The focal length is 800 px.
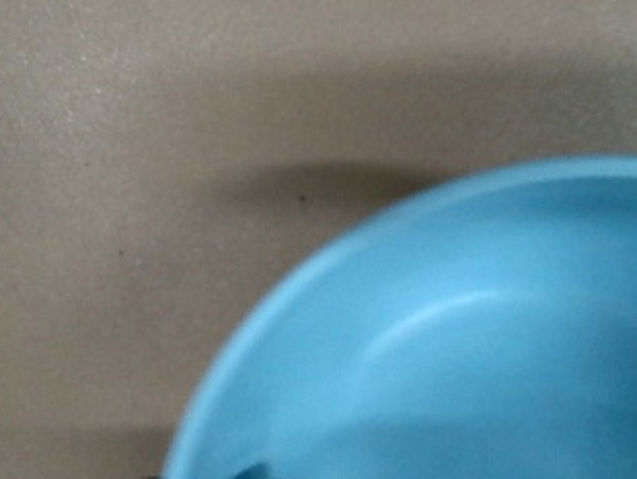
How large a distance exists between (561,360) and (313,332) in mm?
50

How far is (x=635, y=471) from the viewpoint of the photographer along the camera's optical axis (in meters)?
0.161

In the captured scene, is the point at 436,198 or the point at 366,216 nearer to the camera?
the point at 436,198

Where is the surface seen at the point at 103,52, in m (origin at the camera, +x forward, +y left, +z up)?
(0.164, 0.045, 0.039)

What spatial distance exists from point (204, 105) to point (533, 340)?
0.081 metres

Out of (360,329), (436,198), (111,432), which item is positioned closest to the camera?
(436,198)

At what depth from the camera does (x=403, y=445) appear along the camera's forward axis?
0.529 feet

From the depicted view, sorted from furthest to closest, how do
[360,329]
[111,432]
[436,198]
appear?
[111,432]
[360,329]
[436,198]

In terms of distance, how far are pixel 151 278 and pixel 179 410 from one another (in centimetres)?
3.1

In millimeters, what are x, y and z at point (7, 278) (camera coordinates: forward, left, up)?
(171, 68, -9)

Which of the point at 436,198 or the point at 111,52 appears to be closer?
the point at 436,198

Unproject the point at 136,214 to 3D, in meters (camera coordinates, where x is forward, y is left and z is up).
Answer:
(0.169, 0.039, 0.005)

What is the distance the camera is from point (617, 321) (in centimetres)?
15.5

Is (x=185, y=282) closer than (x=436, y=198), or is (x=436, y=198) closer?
(x=436, y=198)

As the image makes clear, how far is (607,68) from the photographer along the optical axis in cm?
16.7

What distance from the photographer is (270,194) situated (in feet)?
0.555

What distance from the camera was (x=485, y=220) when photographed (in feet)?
0.463

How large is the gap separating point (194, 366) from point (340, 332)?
0.042 m

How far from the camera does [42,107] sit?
16.5 cm

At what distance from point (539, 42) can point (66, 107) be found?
99 millimetres

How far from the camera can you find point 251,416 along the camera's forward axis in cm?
14.4

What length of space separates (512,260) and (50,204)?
96 mm

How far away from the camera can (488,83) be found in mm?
167
